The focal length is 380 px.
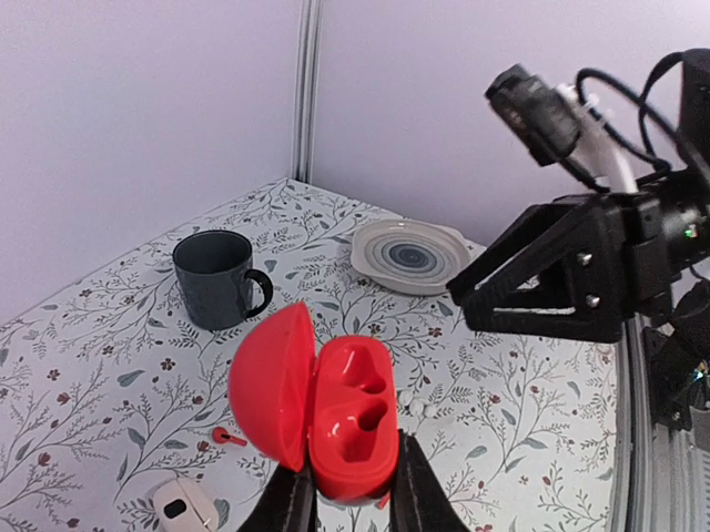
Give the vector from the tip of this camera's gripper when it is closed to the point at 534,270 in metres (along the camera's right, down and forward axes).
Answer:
(0.081, -0.048, 0.061)

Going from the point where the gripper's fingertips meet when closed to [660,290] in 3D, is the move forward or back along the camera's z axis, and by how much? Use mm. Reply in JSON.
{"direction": "forward", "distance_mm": 39}

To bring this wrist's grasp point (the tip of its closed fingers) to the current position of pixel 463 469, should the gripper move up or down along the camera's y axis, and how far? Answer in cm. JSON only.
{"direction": "down", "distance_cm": 13.9}

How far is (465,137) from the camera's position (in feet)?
2.054

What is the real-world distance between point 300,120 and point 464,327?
0.549 metres

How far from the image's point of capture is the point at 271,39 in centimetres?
60.7

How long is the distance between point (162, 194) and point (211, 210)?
0.120 meters

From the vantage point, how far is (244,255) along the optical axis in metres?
0.422

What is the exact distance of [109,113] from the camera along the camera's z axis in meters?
0.410

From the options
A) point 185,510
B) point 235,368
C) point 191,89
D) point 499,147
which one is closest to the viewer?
point 235,368

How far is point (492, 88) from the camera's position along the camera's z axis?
178 millimetres

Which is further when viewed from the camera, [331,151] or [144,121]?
[331,151]

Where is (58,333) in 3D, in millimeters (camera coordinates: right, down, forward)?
(-365, 89, 368)

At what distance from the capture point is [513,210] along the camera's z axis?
2.092 feet

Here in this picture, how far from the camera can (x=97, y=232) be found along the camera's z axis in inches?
18.08

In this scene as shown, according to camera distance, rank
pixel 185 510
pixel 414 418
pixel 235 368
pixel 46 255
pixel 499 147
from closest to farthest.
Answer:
pixel 235 368, pixel 185 510, pixel 414 418, pixel 46 255, pixel 499 147

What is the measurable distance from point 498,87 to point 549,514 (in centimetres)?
34.6

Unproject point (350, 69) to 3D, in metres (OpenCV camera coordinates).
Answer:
(-0.003, -0.376, 0.677)

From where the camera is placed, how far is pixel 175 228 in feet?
1.939

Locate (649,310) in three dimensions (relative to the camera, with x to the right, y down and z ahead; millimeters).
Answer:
(139, 23, 138)

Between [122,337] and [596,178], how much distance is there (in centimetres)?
47.3

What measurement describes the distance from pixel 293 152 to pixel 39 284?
1.883ft

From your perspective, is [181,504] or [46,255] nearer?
[181,504]

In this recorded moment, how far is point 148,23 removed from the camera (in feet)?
1.300

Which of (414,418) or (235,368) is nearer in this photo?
(235,368)

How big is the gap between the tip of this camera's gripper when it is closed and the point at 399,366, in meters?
0.320
